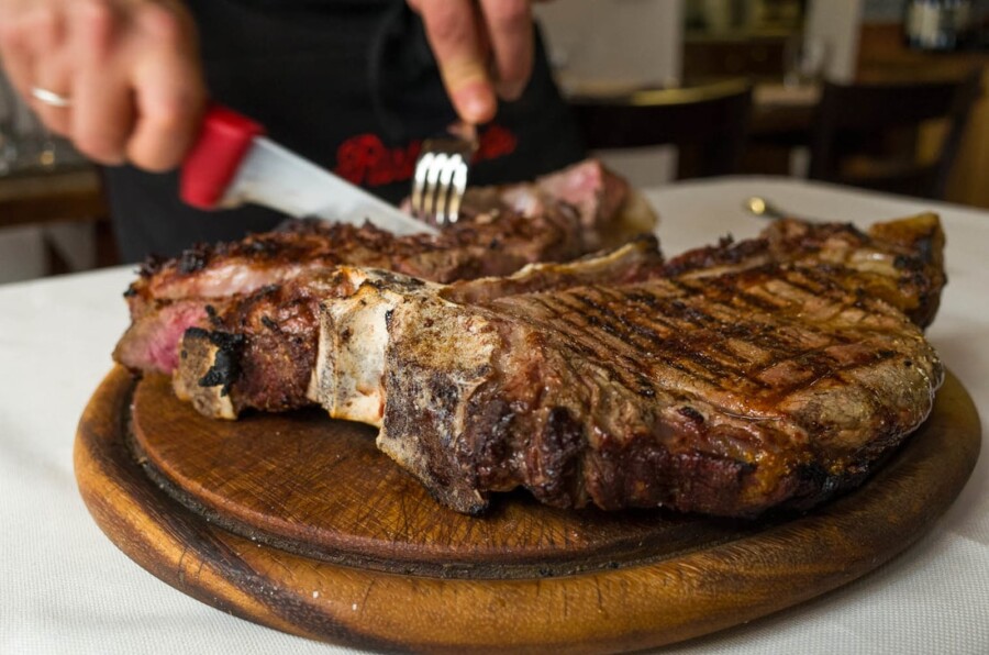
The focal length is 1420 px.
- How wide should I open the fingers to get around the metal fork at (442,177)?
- 2.6 cm
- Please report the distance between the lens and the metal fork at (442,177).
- 69.5 cm
